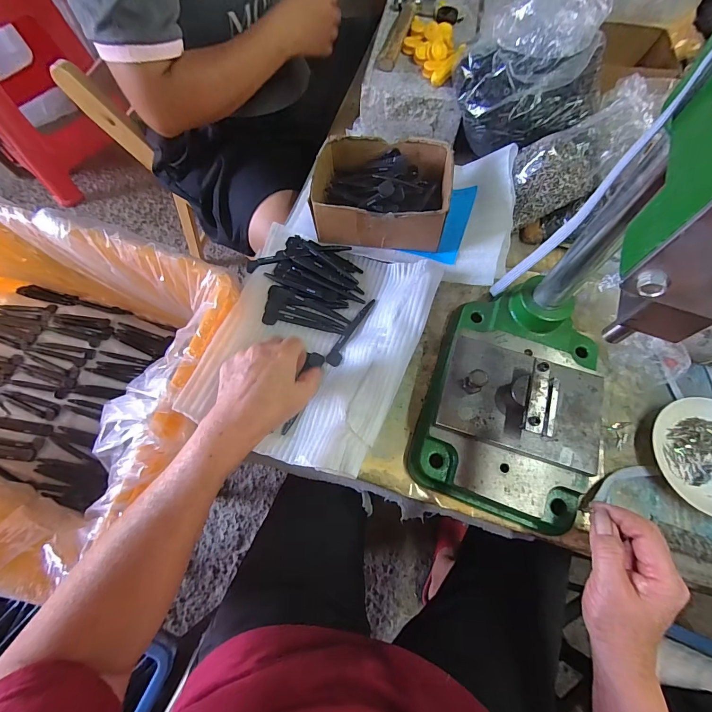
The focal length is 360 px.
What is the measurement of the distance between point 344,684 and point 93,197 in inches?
54.48

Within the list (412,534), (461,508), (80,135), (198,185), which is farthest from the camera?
(80,135)

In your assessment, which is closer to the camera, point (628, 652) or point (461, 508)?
point (628, 652)

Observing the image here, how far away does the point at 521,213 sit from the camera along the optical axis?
0.47 metres

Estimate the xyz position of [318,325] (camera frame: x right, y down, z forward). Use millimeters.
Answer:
(-45, -37, 436)

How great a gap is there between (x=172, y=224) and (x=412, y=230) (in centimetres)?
98.2

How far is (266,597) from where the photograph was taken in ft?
1.28

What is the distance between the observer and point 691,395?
0.41m

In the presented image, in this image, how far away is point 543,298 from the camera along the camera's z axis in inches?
14.71

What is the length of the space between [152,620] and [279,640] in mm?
124

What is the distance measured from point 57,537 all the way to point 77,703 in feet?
0.56

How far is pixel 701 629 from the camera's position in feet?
2.50

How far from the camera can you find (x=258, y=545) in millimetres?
425

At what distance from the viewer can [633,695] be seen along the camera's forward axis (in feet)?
0.83

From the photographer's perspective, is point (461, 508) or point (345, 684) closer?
point (345, 684)

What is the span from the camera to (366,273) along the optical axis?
18.22 inches

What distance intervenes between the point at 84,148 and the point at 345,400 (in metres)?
1.28

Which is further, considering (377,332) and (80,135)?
(80,135)

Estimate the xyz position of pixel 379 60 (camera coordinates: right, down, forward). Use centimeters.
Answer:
(3.2, -39.2, 48.2)

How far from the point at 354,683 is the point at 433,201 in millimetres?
502

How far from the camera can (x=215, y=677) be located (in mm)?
310

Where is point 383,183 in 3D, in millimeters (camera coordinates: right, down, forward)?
(33, -207, 436)

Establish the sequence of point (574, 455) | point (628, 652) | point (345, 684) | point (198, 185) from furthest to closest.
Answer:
point (198, 185) → point (574, 455) → point (345, 684) → point (628, 652)
